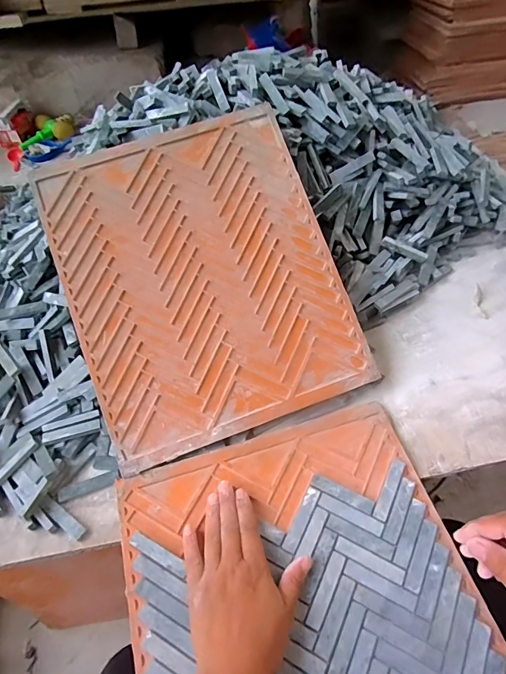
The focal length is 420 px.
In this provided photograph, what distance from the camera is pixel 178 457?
45.2 centimetres

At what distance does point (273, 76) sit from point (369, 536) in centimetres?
55.0

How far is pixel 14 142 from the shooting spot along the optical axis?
2.801 ft

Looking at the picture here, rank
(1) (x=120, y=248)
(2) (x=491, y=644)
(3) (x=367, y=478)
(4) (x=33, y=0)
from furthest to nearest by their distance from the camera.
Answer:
1. (4) (x=33, y=0)
2. (1) (x=120, y=248)
3. (3) (x=367, y=478)
4. (2) (x=491, y=644)

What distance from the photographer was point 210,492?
0.426 m

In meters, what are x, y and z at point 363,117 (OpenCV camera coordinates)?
(0.146, -0.290, 0.556)

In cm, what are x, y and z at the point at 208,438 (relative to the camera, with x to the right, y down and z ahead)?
(-4.8, 10.9, 45.3)

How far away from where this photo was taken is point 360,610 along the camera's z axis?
36.2 cm

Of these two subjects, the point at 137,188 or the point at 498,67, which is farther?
the point at 498,67

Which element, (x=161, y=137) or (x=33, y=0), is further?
(x=33, y=0)

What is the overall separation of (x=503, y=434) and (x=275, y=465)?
241mm

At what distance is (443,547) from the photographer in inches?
15.11

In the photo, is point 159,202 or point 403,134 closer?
point 159,202

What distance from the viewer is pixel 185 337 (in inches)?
18.42

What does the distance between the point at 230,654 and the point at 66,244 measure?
1.365ft

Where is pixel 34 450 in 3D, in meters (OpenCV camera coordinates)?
(-0.234, 0.121, 0.453)

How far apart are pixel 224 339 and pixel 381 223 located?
10.55 inches

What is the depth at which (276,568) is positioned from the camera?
382 millimetres

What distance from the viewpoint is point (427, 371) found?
49.8cm

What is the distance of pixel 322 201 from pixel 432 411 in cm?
28.5

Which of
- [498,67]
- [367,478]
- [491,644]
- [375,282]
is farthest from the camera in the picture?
[498,67]

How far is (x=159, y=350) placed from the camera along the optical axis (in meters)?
0.463

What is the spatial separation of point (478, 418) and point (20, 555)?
1.595 ft
